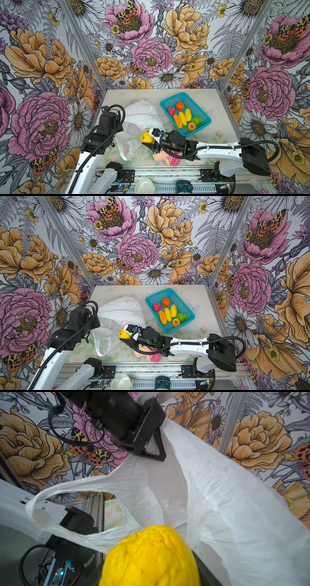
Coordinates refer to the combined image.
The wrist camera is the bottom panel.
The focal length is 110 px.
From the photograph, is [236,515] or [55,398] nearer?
[236,515]

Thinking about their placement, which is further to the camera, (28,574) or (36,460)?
(36,460)

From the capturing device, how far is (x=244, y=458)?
0.578 m

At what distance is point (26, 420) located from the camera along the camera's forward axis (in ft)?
1.172

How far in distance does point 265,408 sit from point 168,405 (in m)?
0.423

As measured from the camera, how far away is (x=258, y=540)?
9.0 cm

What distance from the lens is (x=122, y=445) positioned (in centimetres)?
18.4

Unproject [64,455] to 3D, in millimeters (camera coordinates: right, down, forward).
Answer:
(-353, -147, 436)

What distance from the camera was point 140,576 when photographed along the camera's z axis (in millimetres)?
64

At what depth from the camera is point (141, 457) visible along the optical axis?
0.206 m

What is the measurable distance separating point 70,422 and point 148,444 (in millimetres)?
390

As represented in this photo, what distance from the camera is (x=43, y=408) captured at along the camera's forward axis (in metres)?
0.356

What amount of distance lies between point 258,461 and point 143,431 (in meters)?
0.653

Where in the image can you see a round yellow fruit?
(151,553)

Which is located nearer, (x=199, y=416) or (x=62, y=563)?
(x=62, y=563)

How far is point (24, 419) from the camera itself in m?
0.355

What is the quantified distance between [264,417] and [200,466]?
624mm

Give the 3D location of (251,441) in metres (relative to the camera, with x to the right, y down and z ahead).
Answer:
(0.494, -0.246, 0.536)
